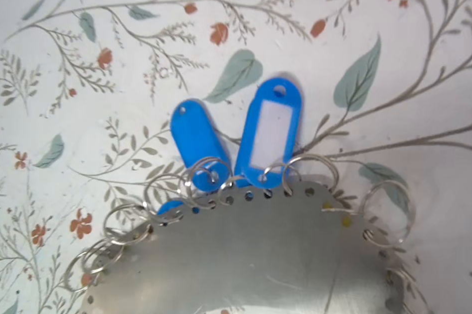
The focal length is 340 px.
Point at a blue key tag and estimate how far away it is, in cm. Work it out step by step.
Pixel: (268, 142)
Edge pixels: (257, 186), (283, 78)
Span in the image = √((283 - 257)² + (186 - 78)²) = 111 px
Actual span ≈ 4.9 cm
Depth = focal length · actual span / span in the image = 340 · 4.9 / 111 = 15.0 cm
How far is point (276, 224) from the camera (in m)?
0.154
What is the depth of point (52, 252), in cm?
20.4
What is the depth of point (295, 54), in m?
0.160
